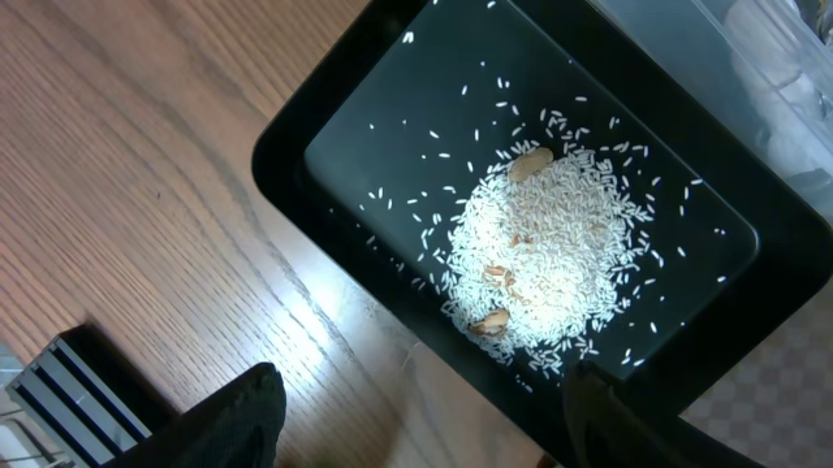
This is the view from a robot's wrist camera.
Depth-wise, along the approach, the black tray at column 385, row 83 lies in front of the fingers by 202mm.
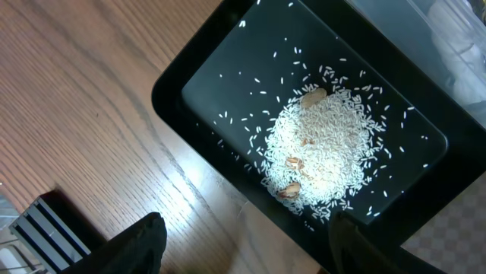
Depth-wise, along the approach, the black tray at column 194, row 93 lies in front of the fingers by 190mm.
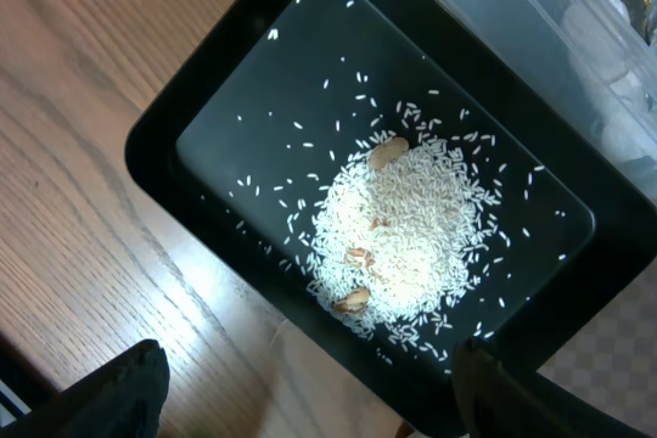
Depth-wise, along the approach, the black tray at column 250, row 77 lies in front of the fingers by 201mm.
